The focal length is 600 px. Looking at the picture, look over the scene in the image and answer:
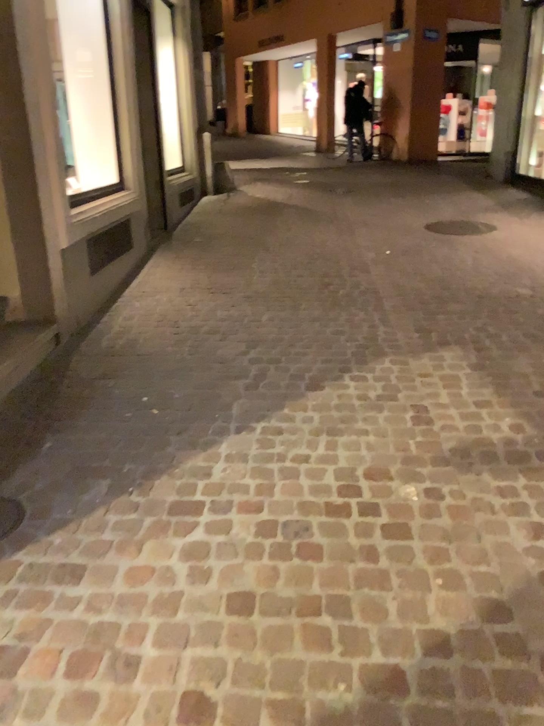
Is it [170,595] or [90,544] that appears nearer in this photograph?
[170,595]

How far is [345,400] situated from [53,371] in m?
1.55

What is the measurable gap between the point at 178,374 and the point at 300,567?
4.99ft

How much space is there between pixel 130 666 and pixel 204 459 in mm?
964

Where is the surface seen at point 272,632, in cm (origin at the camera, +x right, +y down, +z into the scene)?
(0, 76, 163)

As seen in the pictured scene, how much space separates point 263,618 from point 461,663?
53cm

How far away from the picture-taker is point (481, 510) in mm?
2094

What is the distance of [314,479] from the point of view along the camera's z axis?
2.29 metres

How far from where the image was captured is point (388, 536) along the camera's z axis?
198 centimetres

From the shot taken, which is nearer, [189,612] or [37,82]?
[189,612]

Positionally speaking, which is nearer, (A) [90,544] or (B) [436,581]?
(B) [436,581]

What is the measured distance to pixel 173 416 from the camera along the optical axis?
2736 mm

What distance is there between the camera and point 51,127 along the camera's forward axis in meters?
3.31

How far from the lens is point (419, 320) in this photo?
3.85 metres

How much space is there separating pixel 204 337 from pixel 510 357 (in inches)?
69.1

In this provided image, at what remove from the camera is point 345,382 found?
304cm

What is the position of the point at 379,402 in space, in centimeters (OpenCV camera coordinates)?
(52, 23, 284)

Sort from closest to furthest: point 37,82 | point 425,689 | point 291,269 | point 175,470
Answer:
point 425,689, point 175,470, point 37,82, point 291,269

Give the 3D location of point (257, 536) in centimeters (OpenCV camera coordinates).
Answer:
(-4, 60, 200)

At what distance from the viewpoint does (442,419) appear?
2.68 metres

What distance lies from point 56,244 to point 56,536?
1889 millimetres

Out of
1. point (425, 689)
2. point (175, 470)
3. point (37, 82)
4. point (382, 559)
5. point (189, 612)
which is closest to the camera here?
point (425, 689)

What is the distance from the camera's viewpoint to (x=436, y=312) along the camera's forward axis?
398 centimetres
